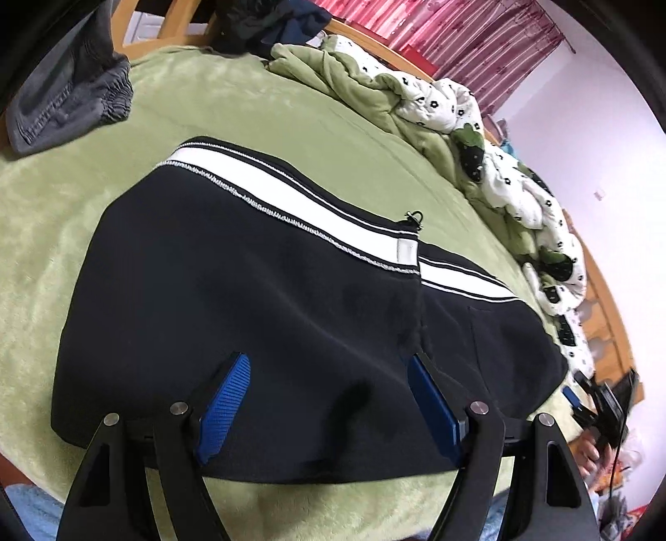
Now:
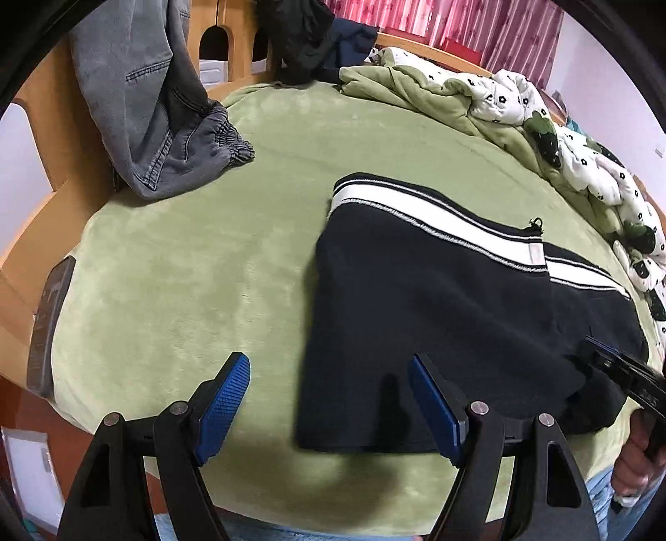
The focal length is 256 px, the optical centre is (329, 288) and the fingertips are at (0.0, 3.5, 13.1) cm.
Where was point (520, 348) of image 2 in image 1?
[347, 365]
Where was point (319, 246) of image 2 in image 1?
[106, 210]
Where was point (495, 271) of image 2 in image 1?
[340, 265]
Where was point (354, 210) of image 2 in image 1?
[168, 173]
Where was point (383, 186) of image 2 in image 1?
[218, 151]
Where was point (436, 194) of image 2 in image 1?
[281, 165]
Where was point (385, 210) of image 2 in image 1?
[202, 174]
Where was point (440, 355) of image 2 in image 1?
[214, 359]
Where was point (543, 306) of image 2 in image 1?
[403, 314]
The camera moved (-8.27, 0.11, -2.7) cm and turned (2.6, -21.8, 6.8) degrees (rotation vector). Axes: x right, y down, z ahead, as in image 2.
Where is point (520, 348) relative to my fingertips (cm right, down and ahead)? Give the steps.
Same point in image 1: (347, 365)
Lens distortion: too large to triangulate
Depth ≈ 15.8 cm
Right of the camera ≈ 15.3 cm
Down from the camera ≈ 4.8 cm
From the fingertips = (right, down, depth) − fingertips = (15.3, 4.8, 15.8) − (0.0, 3.5, 13.1) = (15.3, 1.3, 2.7) cm
Would the fingertips close on that exact spot? no
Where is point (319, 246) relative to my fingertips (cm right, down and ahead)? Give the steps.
Same point in image 1: (106, 210)
Lens distortion: too large to triangulate
Depth ≈ 18.6 cm
Right of the camera = (x − centre x) × depth / focal length = (319 − 329) × 18.6 / 256 = -0.7 cm
Down from the camera = (y − centre y) × depth / focal length = (246 − 288) × 18.6 / 256 = -3.1 cm
From the fingertips = (right, down, depth) − fingertips = (-0.7, -3.1, 18.6) − (0.0, 3.5, 13.1) = (-0.7, -6.6, 5.5) cm
Would the fingertips close on that exact spot? no
